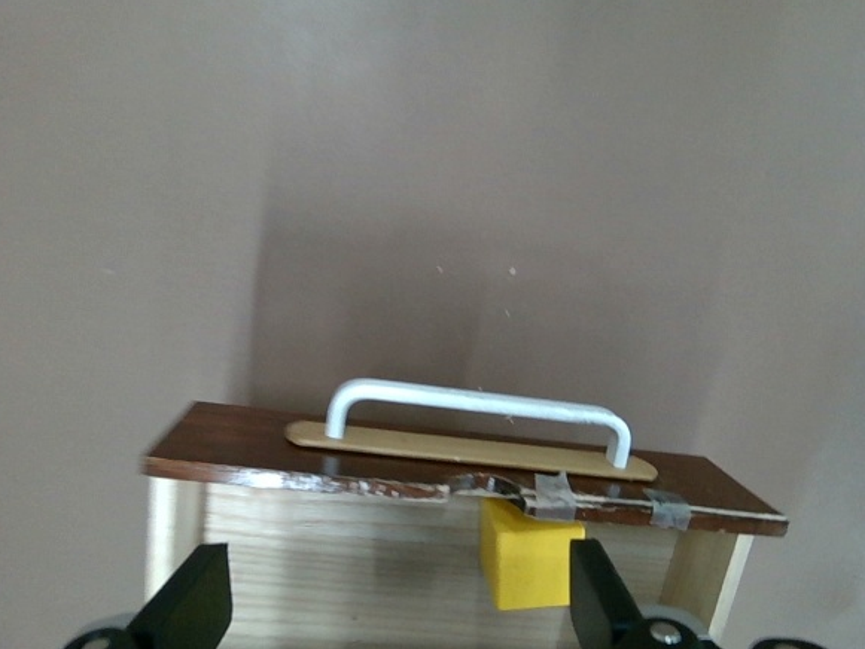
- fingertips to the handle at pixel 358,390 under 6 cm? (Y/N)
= N
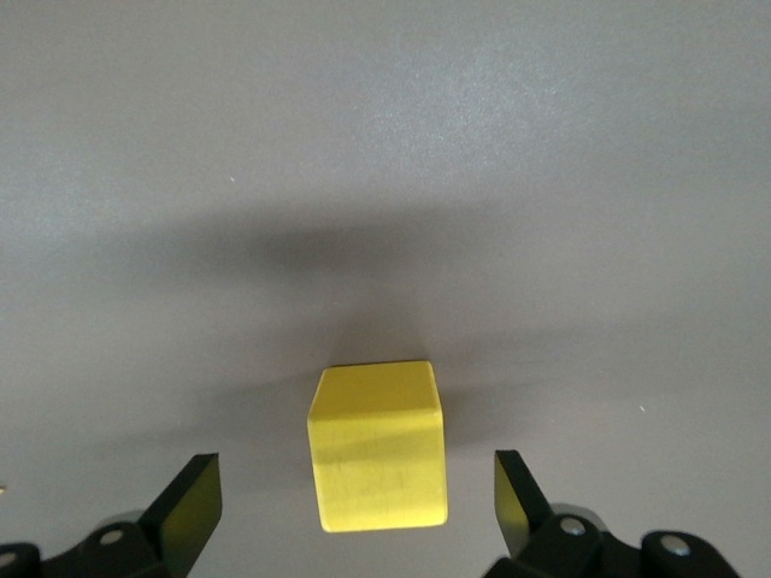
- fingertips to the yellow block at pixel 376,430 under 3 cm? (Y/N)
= Y
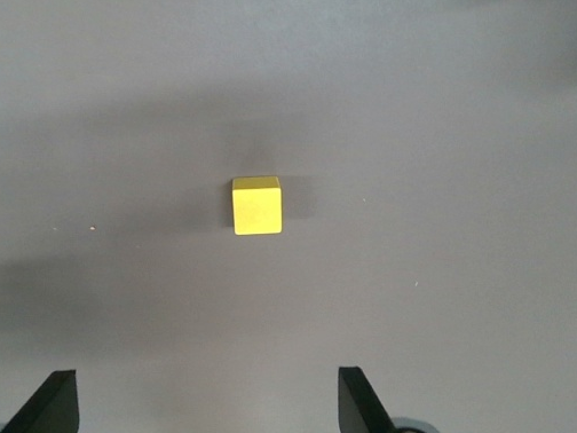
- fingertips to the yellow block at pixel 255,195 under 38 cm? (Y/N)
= Y
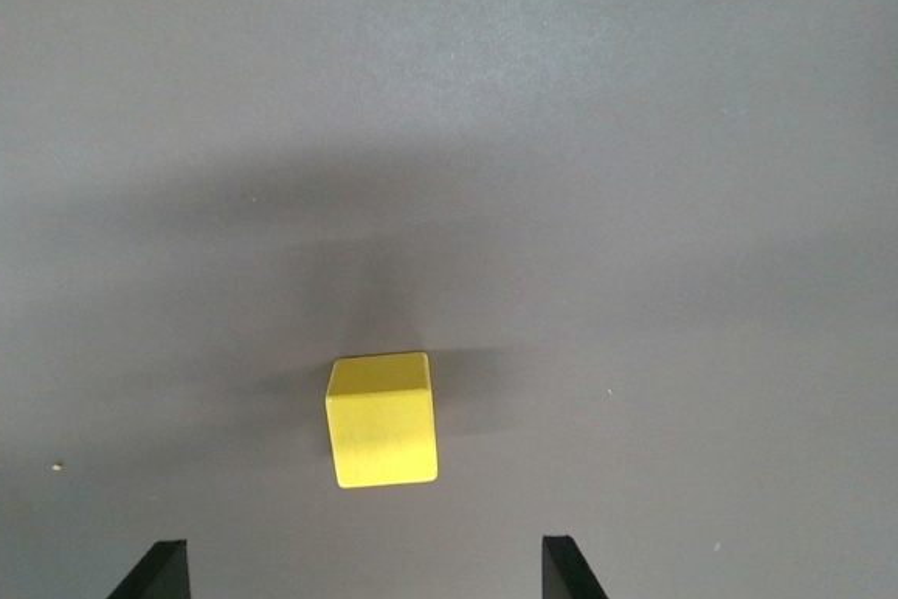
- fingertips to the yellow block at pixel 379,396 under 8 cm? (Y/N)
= N
